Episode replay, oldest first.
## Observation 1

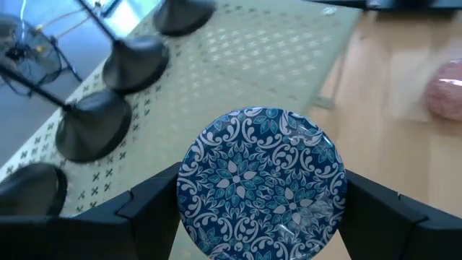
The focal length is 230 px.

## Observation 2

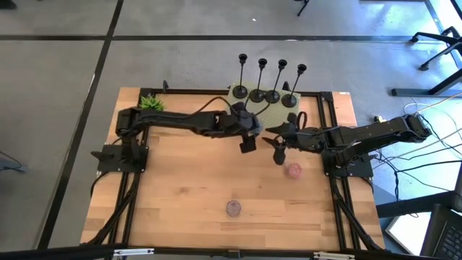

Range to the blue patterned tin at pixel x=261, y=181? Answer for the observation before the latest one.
About 82 mm.
